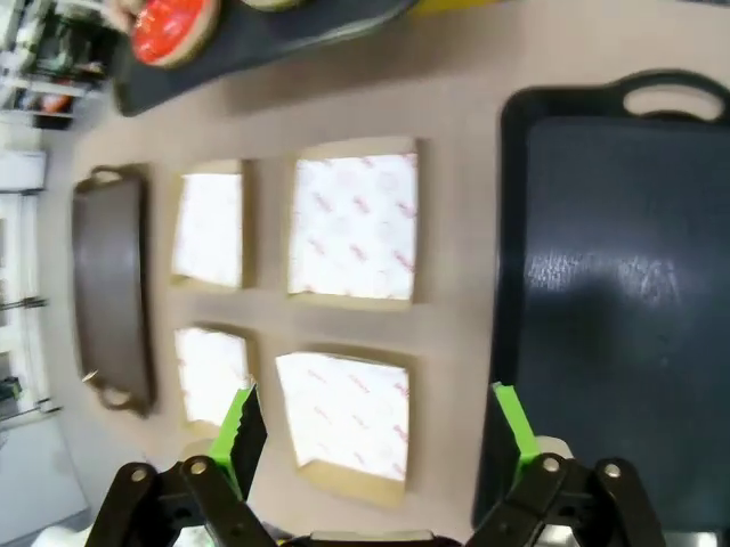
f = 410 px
Query: In this picture, how far from the camera is the spot at (538, 72)?
Result: ~29.0 centimetres
Query: How far away from the viewer does the spot at (413, 199) sit?
Result: ~35.3 centimetres
Query: Measure the spot at (508, 117) to the spot at (413, 199), straight line.
Result: ~11.0 centimetres
Query: What distance is the spot at (608, 456) from the camera at?
Result: ~28.5 centimetres
Query: What is the depth value of the spot at (532, 96)?
Result: ~27.3 centimetres
Query: Could you estimate how far the spot at (508, 117) is from the camera?
Result: ~28.2 centimetres
